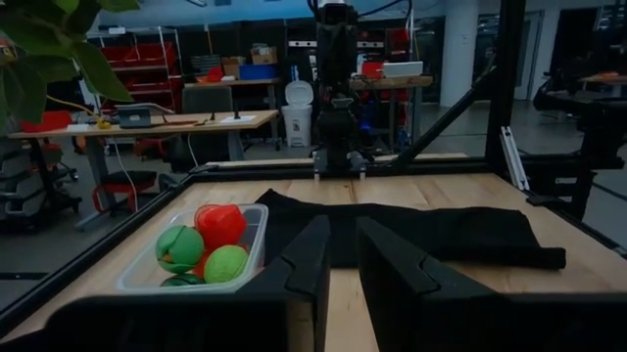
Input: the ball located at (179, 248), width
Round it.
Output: 5 centimeters.
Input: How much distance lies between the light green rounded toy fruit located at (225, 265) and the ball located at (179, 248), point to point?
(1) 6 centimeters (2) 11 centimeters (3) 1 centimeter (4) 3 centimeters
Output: (1)
